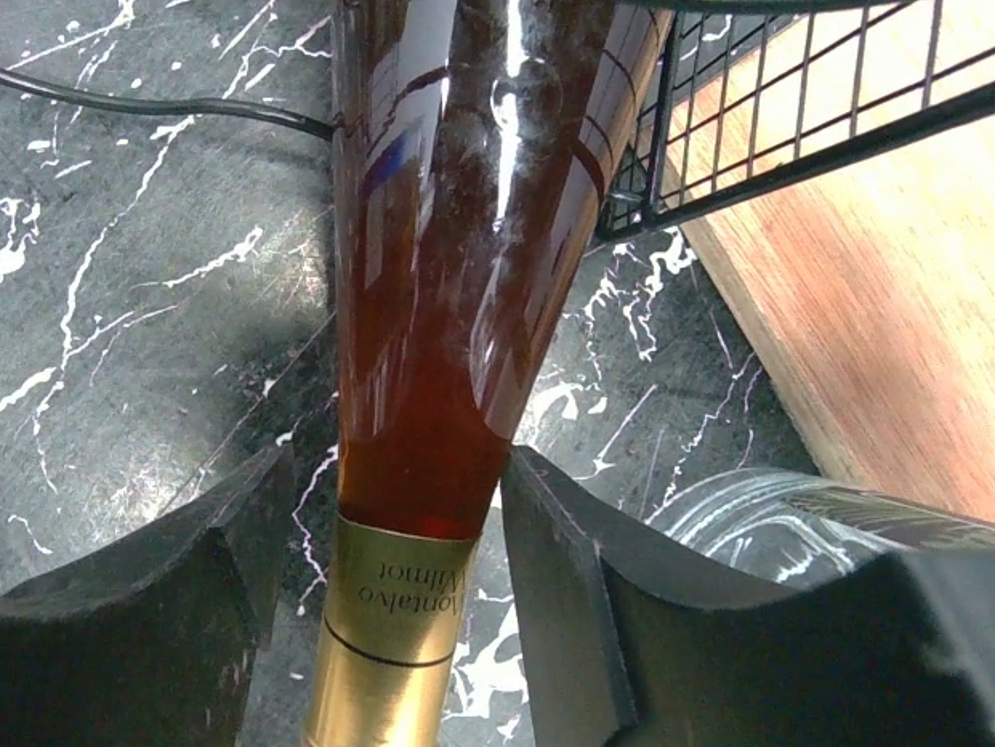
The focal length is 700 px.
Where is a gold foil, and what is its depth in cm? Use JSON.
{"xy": [396, 574], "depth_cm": 12.8}
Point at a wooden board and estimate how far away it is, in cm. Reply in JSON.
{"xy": [896, 270], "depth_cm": 19.0}
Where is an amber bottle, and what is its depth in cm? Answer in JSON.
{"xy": [491, 66], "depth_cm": 11.5}
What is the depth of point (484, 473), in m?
0.131
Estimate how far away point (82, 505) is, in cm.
17.3
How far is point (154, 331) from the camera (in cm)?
17.4
